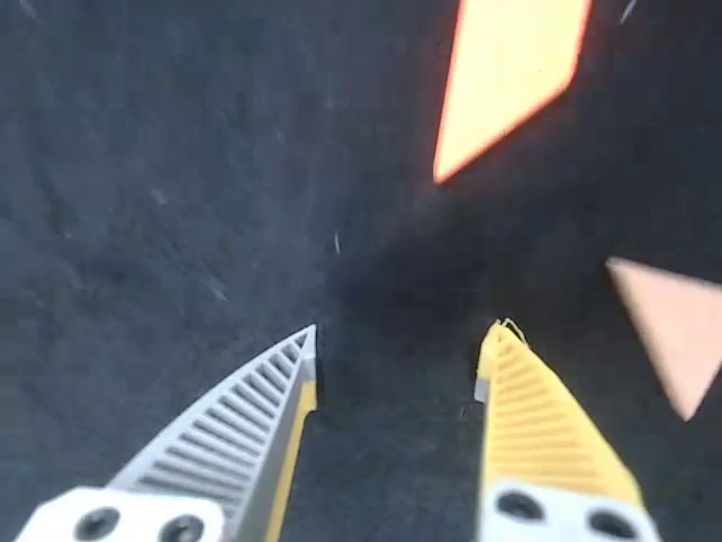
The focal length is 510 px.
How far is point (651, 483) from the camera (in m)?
0.152
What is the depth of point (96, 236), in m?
0.135
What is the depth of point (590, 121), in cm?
12.3
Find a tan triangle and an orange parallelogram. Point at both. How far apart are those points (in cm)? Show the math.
Tan triangle: pixel (675, 309), depth: about 13.5 cm
Orange parallelogram: pixel (517, 47), depth: about 11.9 cm
Offset in the image plane: about 7.7 cm
Depth offset = 13.5 - 11.9 = 1.6 cm
Distance = sqrt(offset in the image plane^2 + depth offset^2) = sqrt(7.7^2 + 1.6^2) = 7.9 cm
